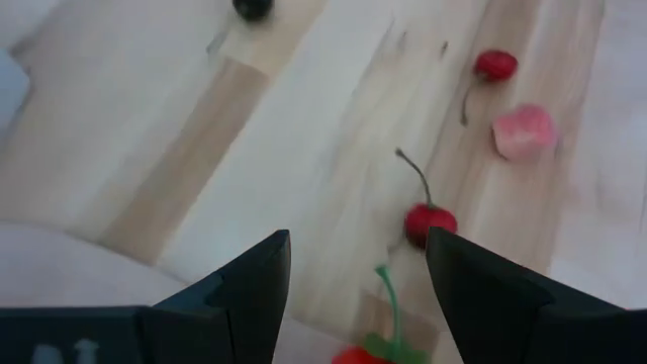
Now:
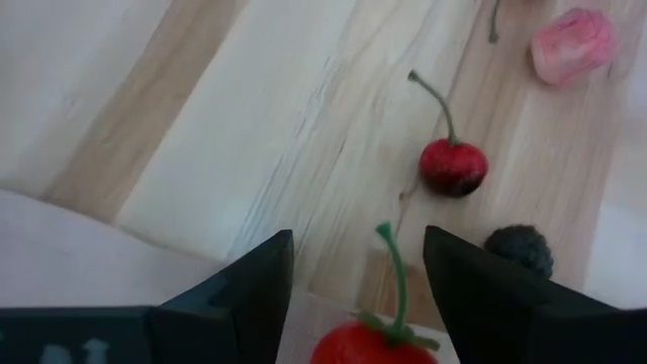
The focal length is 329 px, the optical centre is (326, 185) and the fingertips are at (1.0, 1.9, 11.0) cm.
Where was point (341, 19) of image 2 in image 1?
[343, 101]
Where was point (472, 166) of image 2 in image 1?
[445, 225]
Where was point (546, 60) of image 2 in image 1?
[504, 141]
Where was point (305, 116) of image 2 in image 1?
[312, 181]
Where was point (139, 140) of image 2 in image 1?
[179, 195]
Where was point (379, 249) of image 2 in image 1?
[371, 292]
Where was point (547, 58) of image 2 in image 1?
[505, 140]
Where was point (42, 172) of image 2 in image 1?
[99, 221]
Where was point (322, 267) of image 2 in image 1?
[323, 306]
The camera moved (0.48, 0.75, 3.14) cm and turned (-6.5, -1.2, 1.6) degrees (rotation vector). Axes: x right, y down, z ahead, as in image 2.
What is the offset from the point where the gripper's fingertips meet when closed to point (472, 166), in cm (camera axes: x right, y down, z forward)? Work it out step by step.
Same point in image 1: (445, 225)
Lens distortion: small
Without the rotation = (445, 225) rotated by (6.5, 1.2, -1.6) degrees = (453, 184)
Disparity in x = 453 - 472 = -19 px
Pixels from centre = 453 - 326 = 127 px
Depth = (focal length * move right - pixels from centre * move ahead) / disparity = (329 * 0.48 - 127 * 3.14) / (-19) = (157.92 - 398.78) / (-19) = -240.86 / (-19) = 12.7 cm
Right of the camera = (x - centre x) * depth / focal length = (472 - 326) * 12.7 / 329 = 5.6 cm
Down from the camera = (y - centre y) * depth / focal length = (166 - 185) * 12.7 / 329 = -0.7 cm
Offset = (right, down, depth) - fingertips = (5.6, -0.7, 12.7) - (1.0, 1.9, 11.0) = (4.6, -2.6, 1.7) cm
Between the fingers? no
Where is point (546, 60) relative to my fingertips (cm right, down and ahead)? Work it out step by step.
Same point in image 1: (504, 141)
Lens distortion: small
Without the rotation = (504, 141) rotated by (6.5, 1.2, -1.6) degrees = (515, 96)
Disparity in y = 96 - 60 = 36 px
Pixels from centre = 96 - 185 = -89 px
Depth = (focal length * move down - pixels from centre * move ahead) / disparity = (329 * 0.75 - (-89) * 3.14) / 36 = (246.75 - (-279.46)) / 36 = 526.21 / 36 = 14.6 cm
Right of the camera = (x - centre x) * depth / focal length = (546 - 326) * 14.6 / 329 = 9.8 cm
Down from the camera = (y - centre y) * depth / focal length = (60 - 185) * 14.6 / 329 = -5.5 cm
Offset = (right, down, depth) - fingertips = (9.8, -5.5, 14.6) - (1.0, 1.9, 11.0) = (8.8, -7.4, 3.6) cm
Between the fingers? no
